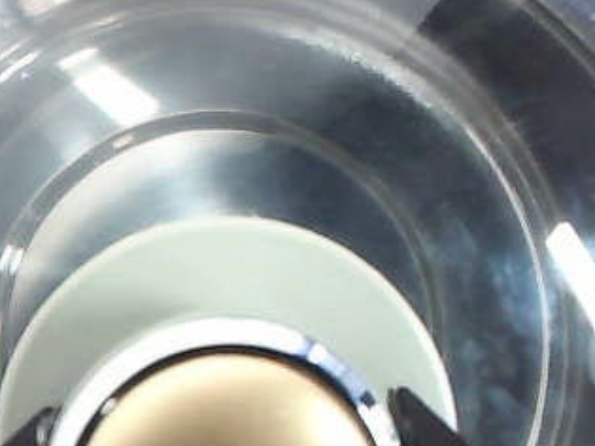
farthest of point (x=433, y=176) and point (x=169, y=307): Point (x=433, y=176).
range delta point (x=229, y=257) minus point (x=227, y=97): -5.0 inches.
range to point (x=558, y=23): 7.2 inches.
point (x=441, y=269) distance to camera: 10.4 inches.
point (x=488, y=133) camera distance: 9.6 inches.
